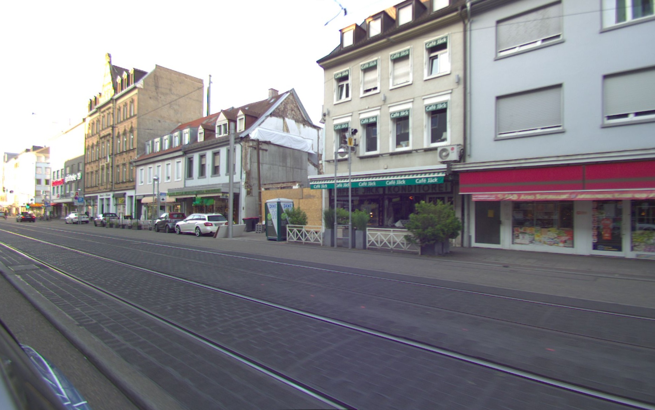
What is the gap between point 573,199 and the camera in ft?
41.9

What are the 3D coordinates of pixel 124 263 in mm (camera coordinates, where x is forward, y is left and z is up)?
(9452, 5513, -1616)

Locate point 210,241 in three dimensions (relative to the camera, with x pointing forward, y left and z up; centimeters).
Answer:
(1928, 631, -207)

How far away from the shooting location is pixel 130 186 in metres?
42.1

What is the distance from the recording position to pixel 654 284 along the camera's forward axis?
7.54 meters

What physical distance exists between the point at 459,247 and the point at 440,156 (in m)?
4.08

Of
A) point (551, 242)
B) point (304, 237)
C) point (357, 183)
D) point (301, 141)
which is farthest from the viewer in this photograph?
point (301, 141)

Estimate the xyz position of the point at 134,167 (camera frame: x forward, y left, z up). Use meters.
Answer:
(41.41, 22.87, 4.23)

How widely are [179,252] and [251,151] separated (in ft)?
51.4

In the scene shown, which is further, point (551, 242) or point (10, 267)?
point (551, 242)

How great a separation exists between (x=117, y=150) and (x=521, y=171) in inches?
1907

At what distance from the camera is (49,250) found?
1234 cm

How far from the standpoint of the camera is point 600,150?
484 inches

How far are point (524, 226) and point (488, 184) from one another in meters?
2.35

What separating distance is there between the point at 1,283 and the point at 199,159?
995 inches

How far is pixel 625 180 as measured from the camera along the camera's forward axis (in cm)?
1072

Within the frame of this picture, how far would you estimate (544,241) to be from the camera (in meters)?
13.3

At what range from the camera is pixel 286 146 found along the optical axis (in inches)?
1163

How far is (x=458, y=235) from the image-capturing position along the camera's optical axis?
12.7 m

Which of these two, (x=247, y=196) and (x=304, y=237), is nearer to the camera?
(x=304, y=237)

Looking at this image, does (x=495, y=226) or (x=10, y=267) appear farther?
(x=495, y=226)

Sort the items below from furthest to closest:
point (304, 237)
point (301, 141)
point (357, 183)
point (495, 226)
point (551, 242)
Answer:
point (301, 141) > point (304, 237) > point (357, 183) > point (495, 226) > point (551, 242)

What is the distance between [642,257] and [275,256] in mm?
12460
